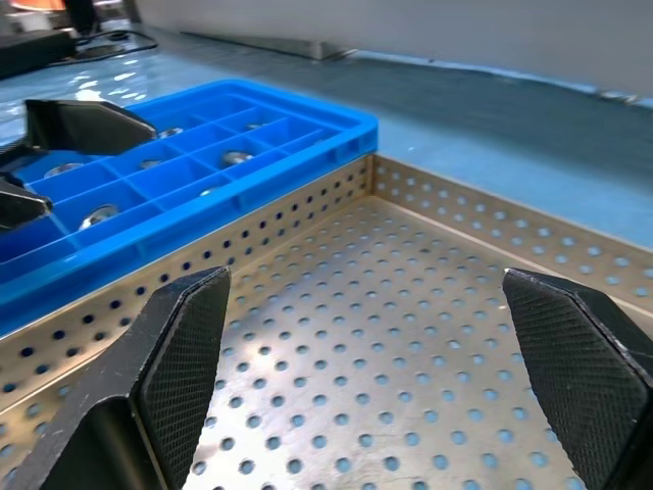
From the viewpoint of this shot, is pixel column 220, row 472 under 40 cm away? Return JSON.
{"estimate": true}
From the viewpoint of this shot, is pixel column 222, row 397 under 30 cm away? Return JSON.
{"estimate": true}
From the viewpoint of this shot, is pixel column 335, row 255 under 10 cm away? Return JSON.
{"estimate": false}
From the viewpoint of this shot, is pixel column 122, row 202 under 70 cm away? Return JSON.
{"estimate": true}
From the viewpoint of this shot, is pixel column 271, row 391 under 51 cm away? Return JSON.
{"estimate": true}
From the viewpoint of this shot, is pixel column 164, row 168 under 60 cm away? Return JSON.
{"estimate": true}
